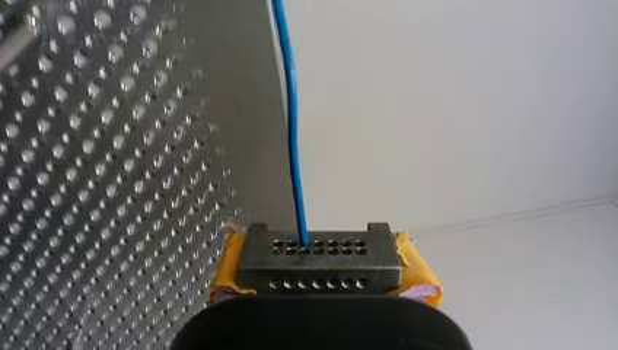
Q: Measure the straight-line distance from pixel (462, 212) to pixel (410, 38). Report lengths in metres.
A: 0.582
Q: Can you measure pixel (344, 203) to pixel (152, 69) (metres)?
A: 0.973
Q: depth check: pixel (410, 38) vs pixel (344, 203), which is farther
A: pixel (344, 203)
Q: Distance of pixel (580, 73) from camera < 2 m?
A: yes
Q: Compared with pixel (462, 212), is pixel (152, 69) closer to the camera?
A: yes
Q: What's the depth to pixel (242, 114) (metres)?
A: 0.292
